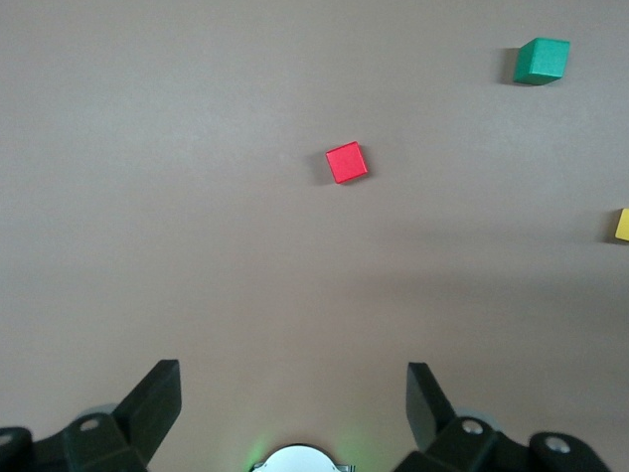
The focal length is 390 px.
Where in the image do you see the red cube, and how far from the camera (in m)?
(346, 161), 0.575 m

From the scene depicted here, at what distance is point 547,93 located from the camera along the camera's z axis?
1.954 ft

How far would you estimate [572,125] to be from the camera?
603 mm

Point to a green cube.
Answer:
(542, 61)

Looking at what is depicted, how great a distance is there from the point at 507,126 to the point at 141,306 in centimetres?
67.9

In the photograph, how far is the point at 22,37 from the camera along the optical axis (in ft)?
1.97

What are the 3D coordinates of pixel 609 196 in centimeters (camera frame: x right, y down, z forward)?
(48.2, -6.5, 61.9)

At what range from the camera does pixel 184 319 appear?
0.67 metres

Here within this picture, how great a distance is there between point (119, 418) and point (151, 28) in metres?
0.64

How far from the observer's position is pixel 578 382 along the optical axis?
0.67 meters

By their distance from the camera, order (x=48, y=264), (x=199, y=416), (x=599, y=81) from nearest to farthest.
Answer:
(x=599, y=81), (x=48, y=264), (x=199, y=416)

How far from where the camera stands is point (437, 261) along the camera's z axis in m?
0.64

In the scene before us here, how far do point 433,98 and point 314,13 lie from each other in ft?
0.74

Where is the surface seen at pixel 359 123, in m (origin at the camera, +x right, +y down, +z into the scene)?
(0.071, -0.178, 0.611)

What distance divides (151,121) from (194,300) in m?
0.30

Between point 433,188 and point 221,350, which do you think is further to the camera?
point 221,350

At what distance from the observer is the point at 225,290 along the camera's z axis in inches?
26.07

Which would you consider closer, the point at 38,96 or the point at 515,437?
the point at 38,96

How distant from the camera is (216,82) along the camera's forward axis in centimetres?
60.6
